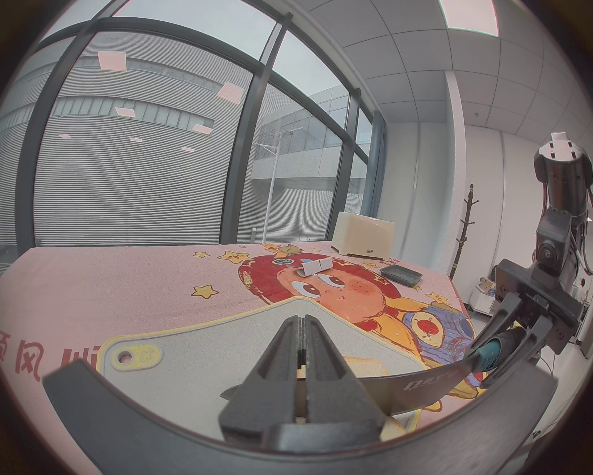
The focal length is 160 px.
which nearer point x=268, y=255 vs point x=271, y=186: point x=268, y=255
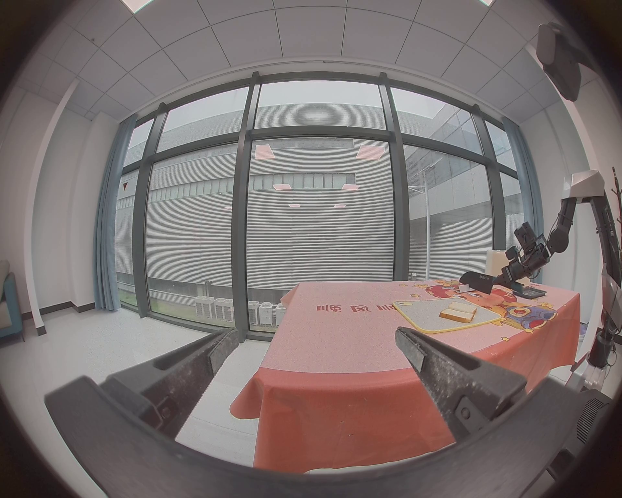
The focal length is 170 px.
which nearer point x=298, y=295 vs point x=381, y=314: point x=381, y=314
